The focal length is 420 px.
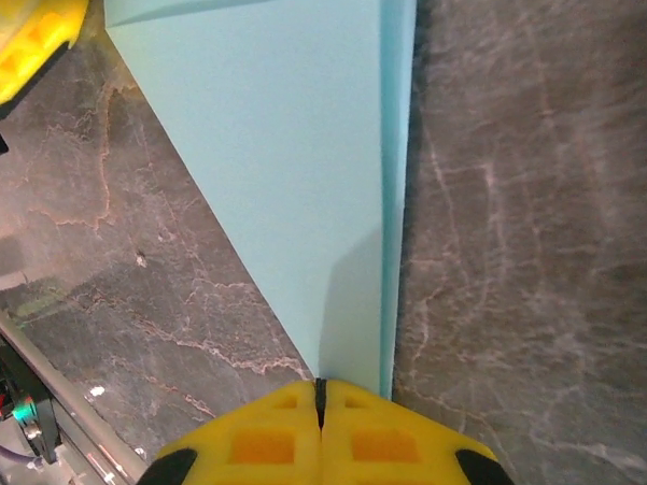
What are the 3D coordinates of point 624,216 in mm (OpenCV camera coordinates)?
(37, -3, 52)

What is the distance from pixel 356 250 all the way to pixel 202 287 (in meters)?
0.059

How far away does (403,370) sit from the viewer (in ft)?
0.266

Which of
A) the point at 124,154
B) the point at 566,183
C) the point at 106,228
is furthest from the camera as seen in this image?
the point at 106,228

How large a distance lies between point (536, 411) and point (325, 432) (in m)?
0.034

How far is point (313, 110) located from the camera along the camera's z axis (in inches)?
3.04

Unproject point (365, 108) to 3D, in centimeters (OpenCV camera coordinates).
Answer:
(0.7, -2.2, 7.0)

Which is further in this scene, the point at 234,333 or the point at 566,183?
the point at 234,333

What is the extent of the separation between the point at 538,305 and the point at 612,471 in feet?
0.088

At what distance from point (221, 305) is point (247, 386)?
2.5cm

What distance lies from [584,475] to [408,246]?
4.4 cm

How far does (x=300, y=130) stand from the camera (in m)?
0.080

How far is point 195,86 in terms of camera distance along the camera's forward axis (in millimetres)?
99

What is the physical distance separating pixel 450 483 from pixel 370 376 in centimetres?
3.0

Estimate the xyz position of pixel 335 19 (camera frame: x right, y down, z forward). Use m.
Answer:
(0.002, -0.037, 0.069)

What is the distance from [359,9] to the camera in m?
0.066

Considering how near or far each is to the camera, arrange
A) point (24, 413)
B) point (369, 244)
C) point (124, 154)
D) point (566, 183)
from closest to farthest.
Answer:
point (566, 183)
point (369, 244)
point (124, 154)
point (24, 413)

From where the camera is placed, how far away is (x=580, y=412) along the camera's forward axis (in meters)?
0.062

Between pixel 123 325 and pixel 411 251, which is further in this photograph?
pixel 123 325

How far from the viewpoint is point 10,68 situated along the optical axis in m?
0.109

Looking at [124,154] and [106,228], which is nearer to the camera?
[124,154]

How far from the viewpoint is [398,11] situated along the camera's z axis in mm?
62

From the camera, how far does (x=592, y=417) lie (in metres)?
0.061
